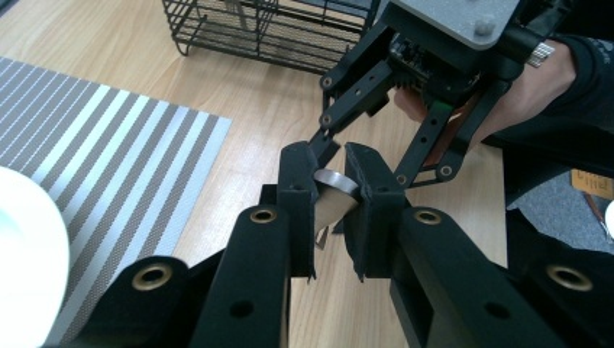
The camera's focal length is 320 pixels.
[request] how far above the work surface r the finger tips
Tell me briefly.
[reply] The tips are 0.179 meters up.
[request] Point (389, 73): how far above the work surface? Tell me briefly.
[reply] Its height is 0.147 meters.
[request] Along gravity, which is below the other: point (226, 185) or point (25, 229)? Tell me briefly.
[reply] Point (226, 185) is lower.
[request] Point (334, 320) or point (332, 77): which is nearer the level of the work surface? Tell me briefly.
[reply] Point (334, 320) is lower.
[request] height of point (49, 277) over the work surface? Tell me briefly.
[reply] Its height is 0.035 meters.
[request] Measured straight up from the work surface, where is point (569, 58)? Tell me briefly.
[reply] Its height is 0.137 meters.
